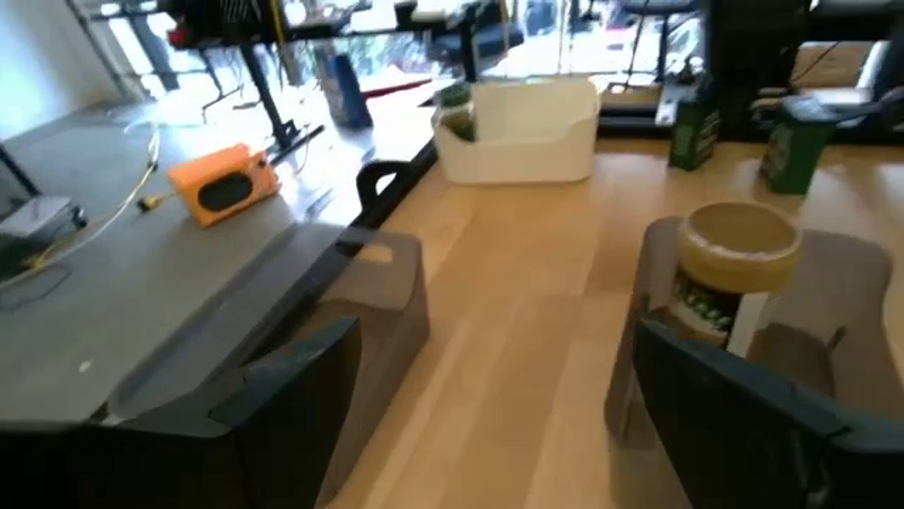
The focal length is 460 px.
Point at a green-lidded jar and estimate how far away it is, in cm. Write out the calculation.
Position in the image: (456, 106)
Opposite edges: (454, 84), (457, 136)
Apparent size = √((457 - 454)² + (136 - 84)²) = 52 px
Real size ≈ 5.9 cm
Depth = focal length × real size / apparent size = 460 × 5.9 / 52 = 52.2 cm
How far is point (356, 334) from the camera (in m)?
0.103
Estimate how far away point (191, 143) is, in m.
3.215
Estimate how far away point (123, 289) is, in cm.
201.0
